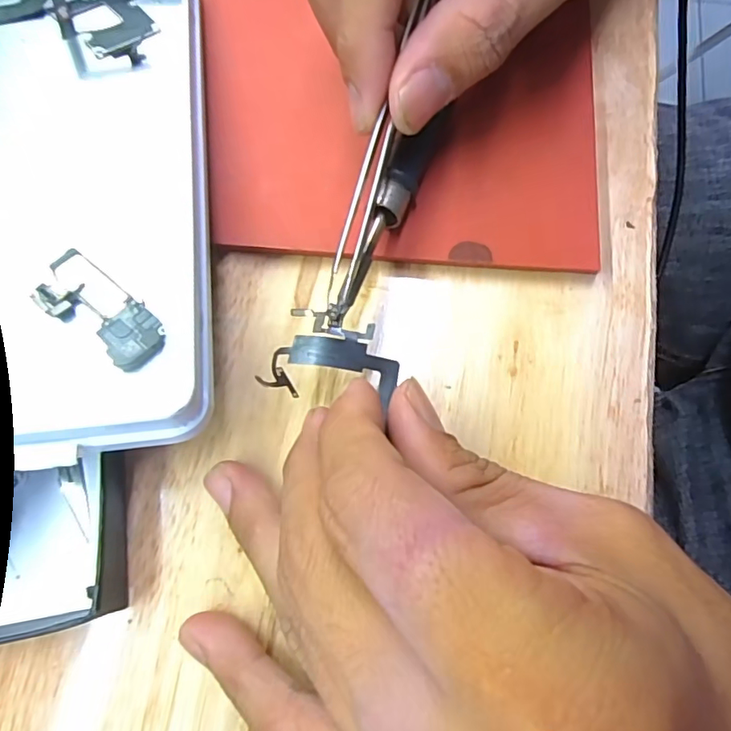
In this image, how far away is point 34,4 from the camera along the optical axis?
18.8 centimetres

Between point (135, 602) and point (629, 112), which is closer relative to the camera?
point (135, 602)

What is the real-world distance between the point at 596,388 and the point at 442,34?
108 millimetres

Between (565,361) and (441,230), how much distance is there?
0.187 ft

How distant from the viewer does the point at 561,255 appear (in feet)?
0.528

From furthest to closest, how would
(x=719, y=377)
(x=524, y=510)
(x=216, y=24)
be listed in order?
1. (x=719, y=377)
2. (x=216, y=24)
3. (x=524, y=510)

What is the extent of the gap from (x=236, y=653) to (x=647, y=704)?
95mm

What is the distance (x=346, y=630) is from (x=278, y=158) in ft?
0.487

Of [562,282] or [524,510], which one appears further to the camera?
[562,282]

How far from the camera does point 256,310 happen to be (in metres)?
0.166

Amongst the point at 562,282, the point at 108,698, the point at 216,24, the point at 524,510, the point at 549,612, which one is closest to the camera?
the point at 549,612

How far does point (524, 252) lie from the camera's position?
0.161m

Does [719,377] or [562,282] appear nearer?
[562,282]

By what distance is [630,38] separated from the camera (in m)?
0.195

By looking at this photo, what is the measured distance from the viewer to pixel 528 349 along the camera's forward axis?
0.159 m

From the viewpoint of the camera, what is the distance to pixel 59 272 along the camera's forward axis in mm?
140

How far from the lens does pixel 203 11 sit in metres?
0.194

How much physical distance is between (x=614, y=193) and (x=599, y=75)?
51 mm

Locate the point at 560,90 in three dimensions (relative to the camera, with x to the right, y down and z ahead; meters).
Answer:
(0.068, -0.096, 0.177)

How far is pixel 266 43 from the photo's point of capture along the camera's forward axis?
0.191 m

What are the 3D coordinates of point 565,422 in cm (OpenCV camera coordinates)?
(6.0, 1.7, 15.2)

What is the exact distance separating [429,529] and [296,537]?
33 mm

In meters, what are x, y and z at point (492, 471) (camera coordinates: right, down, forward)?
(0.029, 0.024, 0.117)
